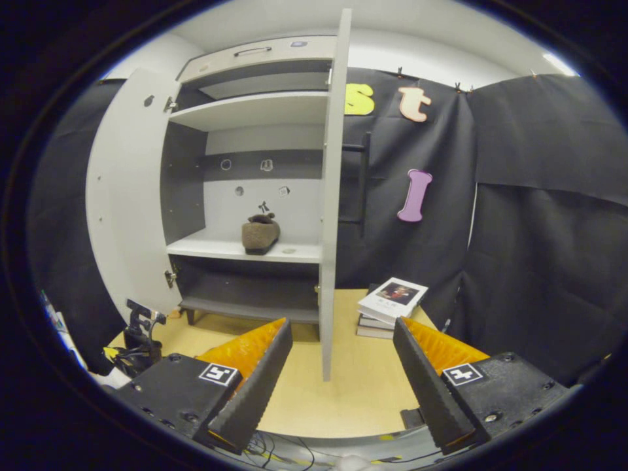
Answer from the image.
Q: Let me know the depth of point (265, 202). Use mm.
A: 755
Q: distance camera point (250, 321)
Use mm.
A: 656
Q: Depth of point (460, 215) from the viewer? Use mm.
A: 900
Q: How far would I have to move to get from point (445, 201) to point (286, 229) in a straight line? Use mm.
A: 801
Q: What's the as-the-crow-flies distance from point (310, 259) to point (250, 321)? Use mm.
A: 385
